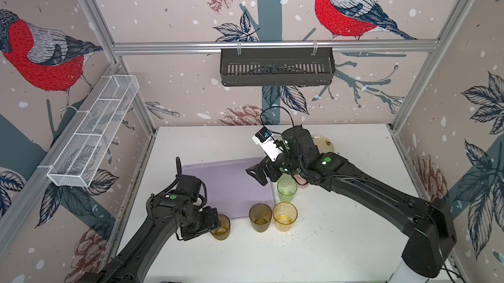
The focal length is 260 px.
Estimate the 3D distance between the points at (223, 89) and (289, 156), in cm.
59.8
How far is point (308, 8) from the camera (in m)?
0.88
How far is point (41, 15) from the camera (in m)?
0.67
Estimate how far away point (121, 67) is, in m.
0.98
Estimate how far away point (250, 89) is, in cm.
112.0
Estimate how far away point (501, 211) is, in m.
0.71
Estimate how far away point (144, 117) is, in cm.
119.1
